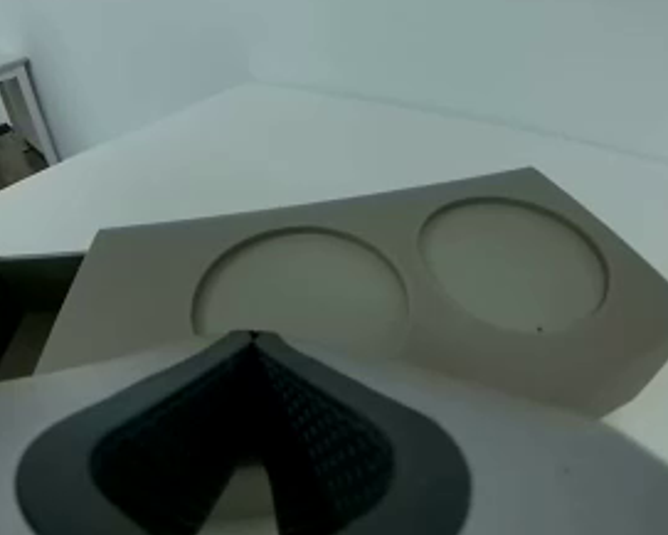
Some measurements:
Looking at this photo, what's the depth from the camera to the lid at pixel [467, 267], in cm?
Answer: 15.0 cm
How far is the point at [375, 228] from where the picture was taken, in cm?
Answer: 15.6 cm
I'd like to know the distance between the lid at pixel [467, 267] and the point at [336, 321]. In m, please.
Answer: 0.056 m
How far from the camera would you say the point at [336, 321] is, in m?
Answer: 0.138 m
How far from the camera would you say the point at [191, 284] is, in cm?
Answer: 13.9 cm
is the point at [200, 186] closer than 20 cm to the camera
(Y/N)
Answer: N
